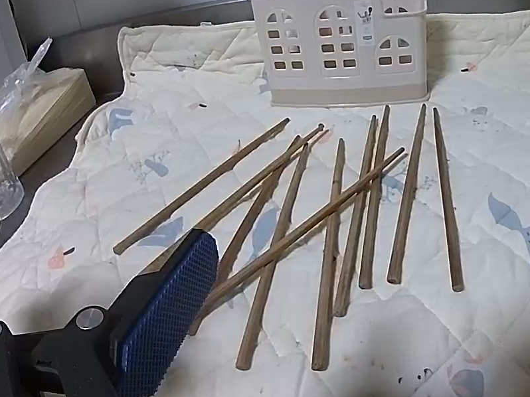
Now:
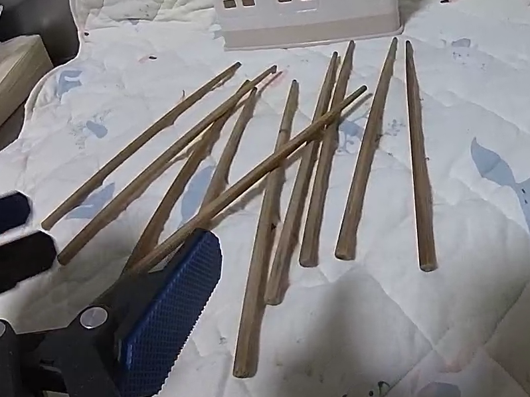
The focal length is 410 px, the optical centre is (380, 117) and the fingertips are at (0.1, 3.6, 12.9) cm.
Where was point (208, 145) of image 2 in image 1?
[270, 190]
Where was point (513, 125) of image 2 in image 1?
[521, 182]
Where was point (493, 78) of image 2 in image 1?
[505, 142]
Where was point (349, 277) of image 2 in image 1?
[397, 296]
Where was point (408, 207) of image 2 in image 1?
[440, 244]
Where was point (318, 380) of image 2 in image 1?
[379, 368]
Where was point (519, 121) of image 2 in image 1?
[525, 179]
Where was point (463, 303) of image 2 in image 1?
[483, 314]
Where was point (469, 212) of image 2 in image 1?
[486, 248]
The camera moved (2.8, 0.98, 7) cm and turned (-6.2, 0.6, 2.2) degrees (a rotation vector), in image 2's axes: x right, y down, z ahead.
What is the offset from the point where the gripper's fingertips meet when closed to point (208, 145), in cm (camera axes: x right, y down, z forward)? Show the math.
In image 1: (270, 190)
Lens distortion: too large to triangulate
Depth by eye ≈ 28.9 cm
Right of the camera ≈ -12.9 cm
Down from the camera ≈ 2.1 cm
From the fingertips = (right, down, depth) − fingertips = (-12.9, 2.1, 28.9) − (0.1, 3.6, 12.9) = (-13.0, -1.5, 16.0) cm
Between the fingers? no
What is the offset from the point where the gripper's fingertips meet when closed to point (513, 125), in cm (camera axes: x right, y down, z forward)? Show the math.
In image 1: (521, 182)
Lens distortion: small
With the camera's turn undone = (521, 182) rotated by (6.2, -0.6, -2.2) degrees = (516, 132)
Parallax in y = 132 − 125 = 7 px, too small to triangulate
Depth by eye ≈ 26.7 cm
Right of the camera ≈ 9.0 cm
Down from the camera ≈ 0.6 cm
From the fingertips = (right, down, depth) − fingertips = (9.0, 0.6, 26.7) − (0.1, 3.6, 12.9) = (8.9, -3.0, 13.8) cm
Between the fingers? no
